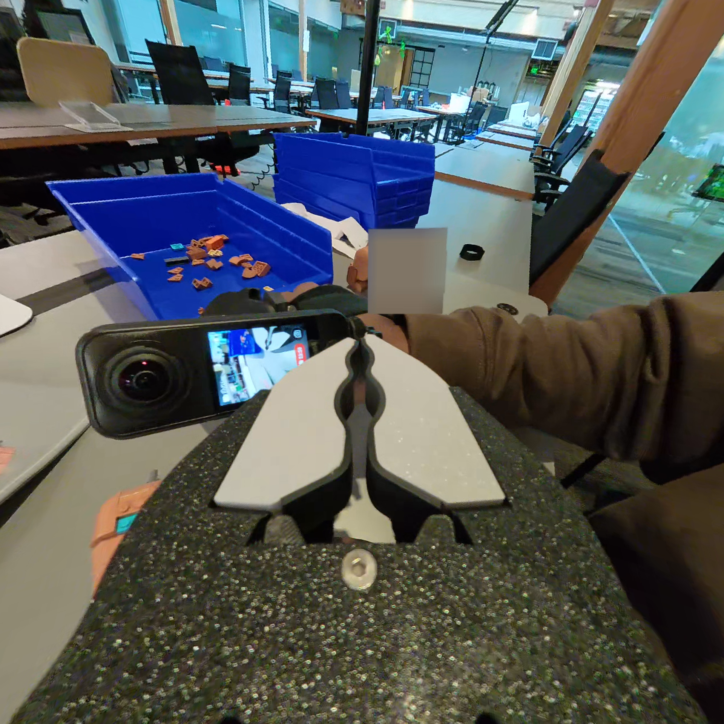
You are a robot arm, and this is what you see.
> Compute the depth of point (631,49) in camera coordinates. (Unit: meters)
4.273m, roughly.
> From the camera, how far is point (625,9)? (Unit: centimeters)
It's roughly 414.6cm from the lens.
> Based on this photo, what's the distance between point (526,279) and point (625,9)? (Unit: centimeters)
I get 653.6cm.
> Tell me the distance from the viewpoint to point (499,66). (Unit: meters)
I'd estimate 4.982m.
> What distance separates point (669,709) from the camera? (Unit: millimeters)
40mm, roughly.
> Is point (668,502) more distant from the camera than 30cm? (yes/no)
no
